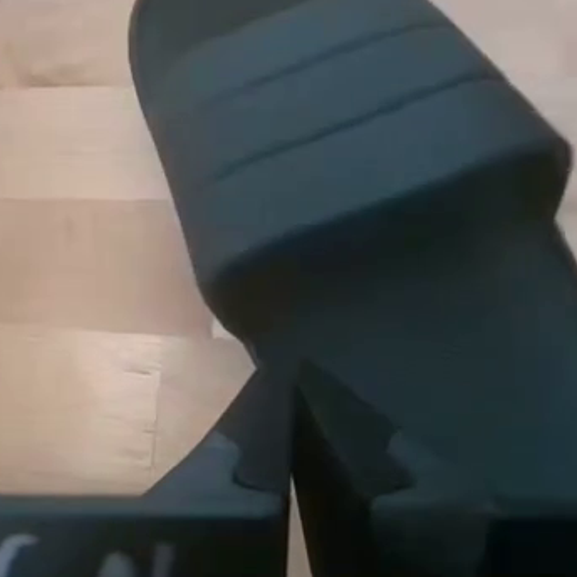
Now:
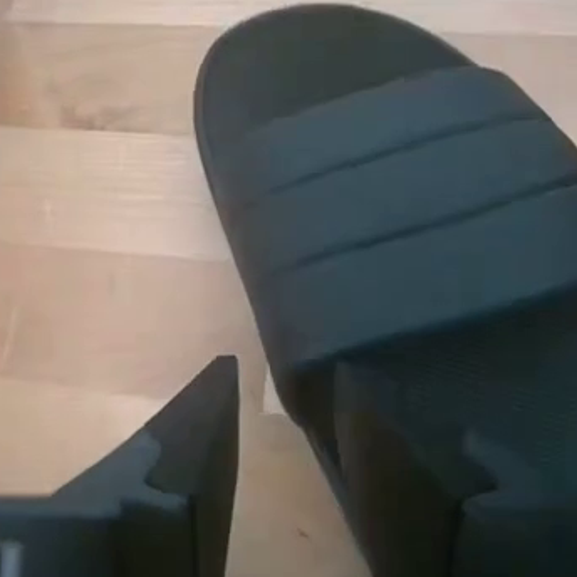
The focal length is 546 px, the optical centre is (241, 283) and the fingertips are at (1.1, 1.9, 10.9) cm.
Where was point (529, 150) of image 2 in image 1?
[431, 53]
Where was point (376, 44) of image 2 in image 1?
out of view
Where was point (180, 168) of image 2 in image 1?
[125, 117]
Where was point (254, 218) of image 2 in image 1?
[181, 136]
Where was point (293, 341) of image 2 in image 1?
[213, 246]
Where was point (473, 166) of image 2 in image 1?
[374, 71]
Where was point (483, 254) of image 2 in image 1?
[382, 146]
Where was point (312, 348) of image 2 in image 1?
[230, 249]
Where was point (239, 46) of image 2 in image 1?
out of view
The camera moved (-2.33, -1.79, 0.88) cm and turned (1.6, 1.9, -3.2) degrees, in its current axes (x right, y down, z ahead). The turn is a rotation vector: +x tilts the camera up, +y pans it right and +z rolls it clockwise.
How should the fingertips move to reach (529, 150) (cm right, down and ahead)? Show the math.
Match in image 1: (431, 53)
Lens distortion: small
Without the rotation = (431, 53) rotated by (-1.6, -1.9, 3.2) degrees = (421, 83)
Disparity in x = 421 - 529 = -108 px
Pixels from centre = 421 - 241 = 180 px
Depth = (focal length * move right - pixels from centre * move ahead) / disparity = (546 * (-2.33) - 180 * 0.88) / (-108) = (-1272.18 - 158.4) / (-108) = -1430.58 / (-108) = 13.2 cm
Right of the camera = (x - centre x) * depth / focal length = (529 - 241) * 13.2 / 546 = 7.0 cm
Down from the camera = (y - centre y) * depth / focal length = (150 - 283) * 13.2 / 546 = -3.2 cm
Offset = (right, down, depth) - fingertips = (7.0, -3.2, 13.2) - (1.1, 1.9, 10.9) = (5.9, -5.1, 2.3) cm
Would closing now pinch that exact spot? no
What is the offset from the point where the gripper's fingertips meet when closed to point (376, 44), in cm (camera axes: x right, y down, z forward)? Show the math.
Match in image 1: out of view, so can't triangulate
Depth by eye: about 15.1 cm
Right of the camera = (x - centre x) * depth / focal length = (376 - 241) * 15.1 / 546 = 3.7 cm
Down from the camera = (y - centre y) * depth / focal length = (44 - 283) * 15.1 / 546 = -6.6 cm
Offset = (right, down, depth) - fingertips = (3.7, -6.6, 15.1) - (1.1, 1.9, 10.9) = (2.6, -8.5, 4.2) cm
Would closing now pinch that exact spot? no
